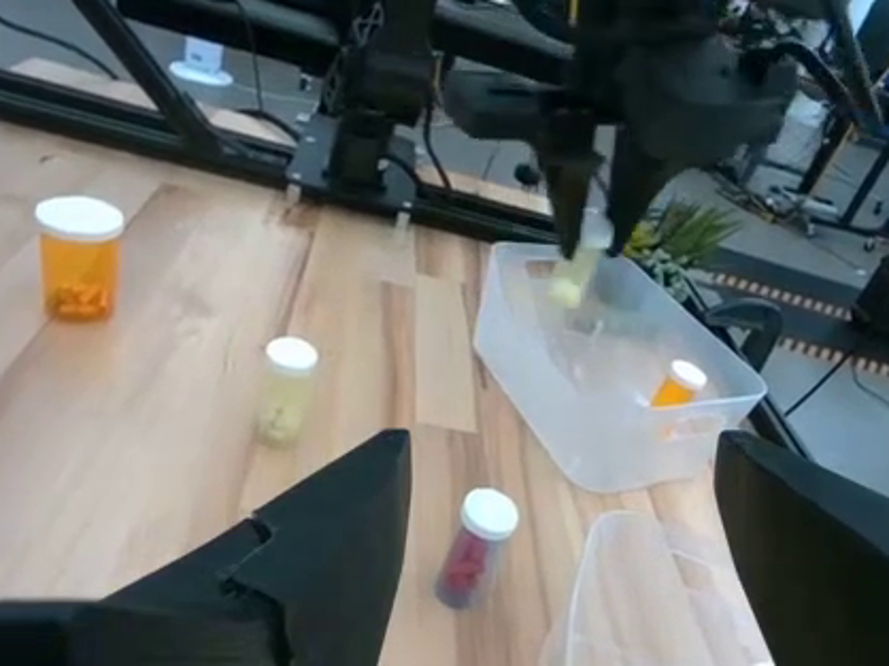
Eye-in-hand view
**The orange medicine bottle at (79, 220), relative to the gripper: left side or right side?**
Left, judging by the image.

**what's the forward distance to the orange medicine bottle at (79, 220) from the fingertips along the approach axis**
About 11.7 inches.

